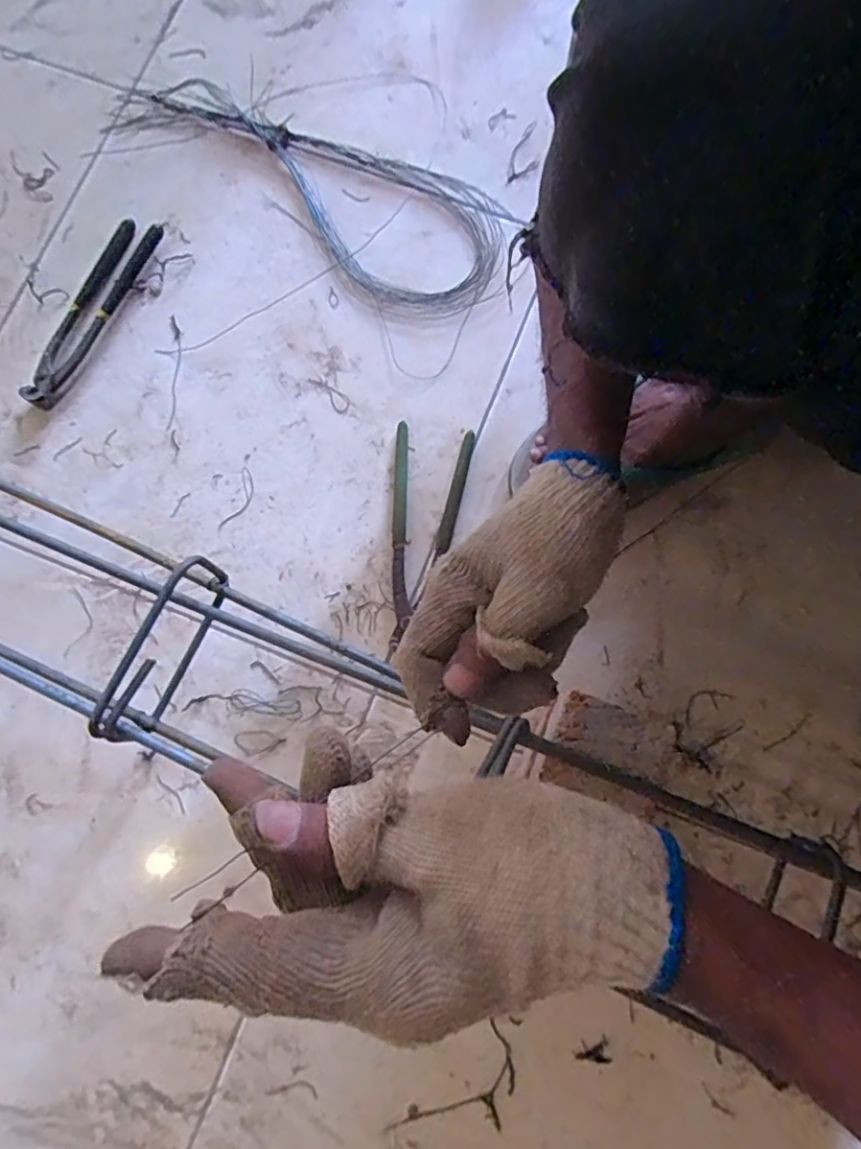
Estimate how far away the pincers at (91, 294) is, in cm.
61.9
